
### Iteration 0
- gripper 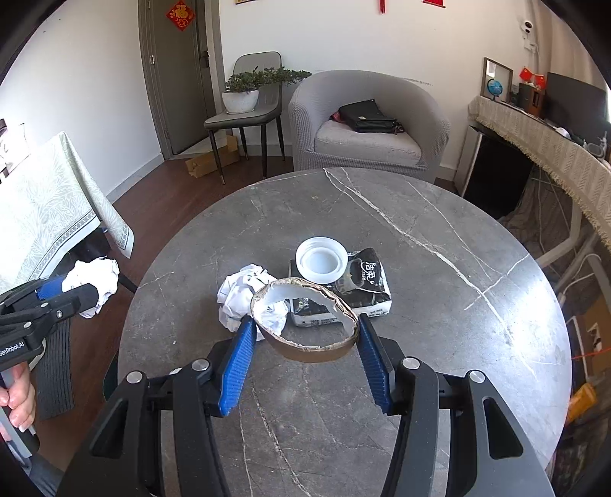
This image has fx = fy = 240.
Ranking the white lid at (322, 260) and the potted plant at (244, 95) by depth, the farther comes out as the potted plant.
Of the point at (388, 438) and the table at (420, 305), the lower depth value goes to the point at (388, 438).

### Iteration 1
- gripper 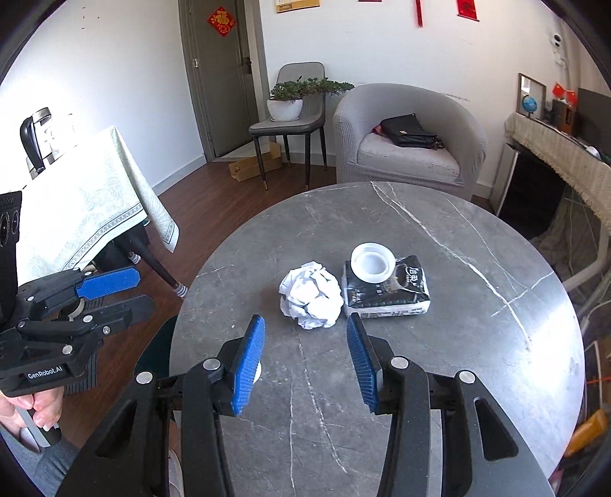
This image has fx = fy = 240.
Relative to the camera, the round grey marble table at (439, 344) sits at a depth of 166 mm.
